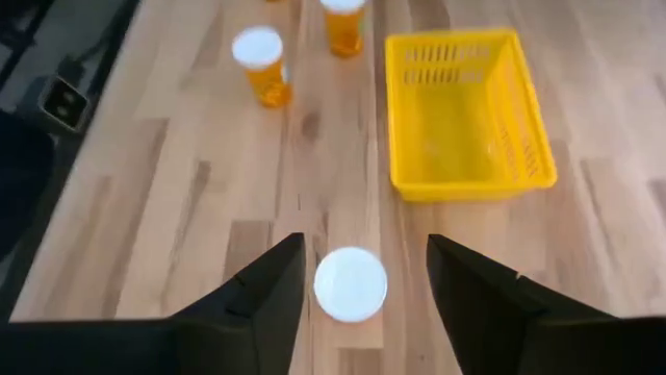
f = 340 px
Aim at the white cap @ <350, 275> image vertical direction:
down
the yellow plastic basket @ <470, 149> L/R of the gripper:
right
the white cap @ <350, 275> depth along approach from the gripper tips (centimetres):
7.7
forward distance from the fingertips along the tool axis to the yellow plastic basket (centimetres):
20.4
